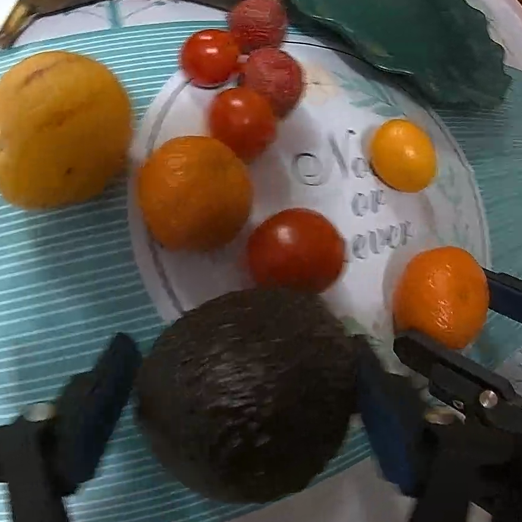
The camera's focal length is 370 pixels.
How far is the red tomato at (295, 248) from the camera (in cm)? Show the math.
True size ≈ 3.5 cm
Edge pixels: (248, 243), (344, 254)
Apparent size = √((344 - 248)² + (254 - 243)²) = 97 px
Depth = focal length · true size / apparent size = 370 · 3.5 / 97 = 13.4 cm
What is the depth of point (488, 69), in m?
0.22
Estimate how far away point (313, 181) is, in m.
0.16
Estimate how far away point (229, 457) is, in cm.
7.7
